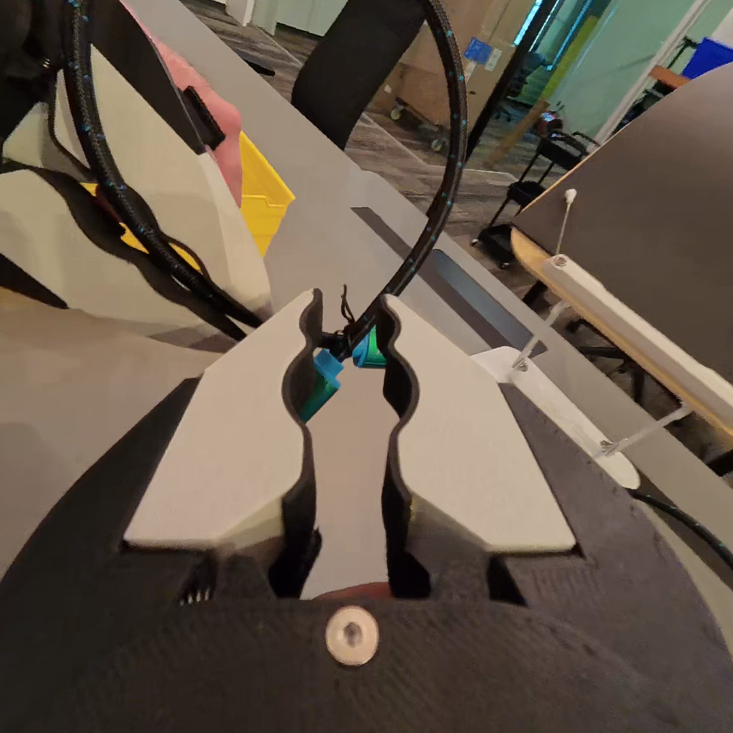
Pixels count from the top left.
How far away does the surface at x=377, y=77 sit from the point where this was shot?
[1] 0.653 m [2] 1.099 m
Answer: [2] 1.099 m
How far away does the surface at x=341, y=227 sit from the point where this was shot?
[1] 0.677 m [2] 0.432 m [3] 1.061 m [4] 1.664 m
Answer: [1] 0.677 m
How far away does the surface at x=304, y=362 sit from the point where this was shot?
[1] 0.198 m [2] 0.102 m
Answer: [2] 0.102 m
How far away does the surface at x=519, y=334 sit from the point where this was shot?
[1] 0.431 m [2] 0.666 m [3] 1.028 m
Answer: [2] 0.666 m
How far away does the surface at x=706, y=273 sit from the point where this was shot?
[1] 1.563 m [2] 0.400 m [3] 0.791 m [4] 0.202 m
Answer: [2] 0.400 m
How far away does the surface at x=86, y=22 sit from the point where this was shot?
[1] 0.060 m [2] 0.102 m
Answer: [2] 0.102 m
